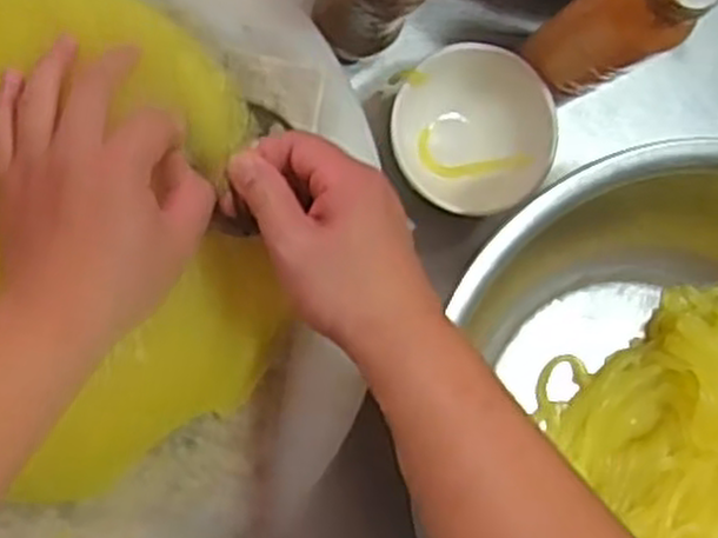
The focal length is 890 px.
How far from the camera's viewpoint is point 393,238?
44.4cm

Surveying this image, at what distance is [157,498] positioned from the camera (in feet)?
1.735

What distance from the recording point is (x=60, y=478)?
51.5 centimetres

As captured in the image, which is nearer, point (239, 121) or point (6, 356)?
point (6, 356)

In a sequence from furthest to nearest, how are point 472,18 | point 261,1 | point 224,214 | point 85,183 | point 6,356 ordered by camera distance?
point 472,18 > point 261,1 > point 224,214 > point 85,183 > point 6,356

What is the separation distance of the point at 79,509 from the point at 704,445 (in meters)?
0.422

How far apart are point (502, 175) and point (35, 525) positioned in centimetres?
37.3

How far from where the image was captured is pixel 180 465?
1.745 feet

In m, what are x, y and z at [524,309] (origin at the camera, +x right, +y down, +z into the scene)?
(0.119, 0.030, 0.649)

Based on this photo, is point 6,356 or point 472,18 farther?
point 472,18

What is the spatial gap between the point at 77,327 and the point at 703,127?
1.573 feet

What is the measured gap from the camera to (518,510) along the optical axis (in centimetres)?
36.1

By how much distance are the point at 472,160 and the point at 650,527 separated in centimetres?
28.8

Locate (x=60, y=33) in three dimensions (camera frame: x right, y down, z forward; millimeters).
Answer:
(-168, -131, 499)

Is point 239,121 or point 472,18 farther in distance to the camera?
point 472,18

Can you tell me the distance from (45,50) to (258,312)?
19.1 cm

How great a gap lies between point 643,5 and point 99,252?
0.313 metres

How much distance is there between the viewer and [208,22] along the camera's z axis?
55.2 centimetres

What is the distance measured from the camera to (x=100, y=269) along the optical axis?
0.437 metres

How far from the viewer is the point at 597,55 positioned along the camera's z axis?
54.7cm

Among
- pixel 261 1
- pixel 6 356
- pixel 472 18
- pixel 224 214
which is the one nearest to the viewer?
pixel 6 356

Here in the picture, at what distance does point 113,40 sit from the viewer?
50.7cm

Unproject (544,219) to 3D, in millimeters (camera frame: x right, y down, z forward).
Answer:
(108, -28, 530)
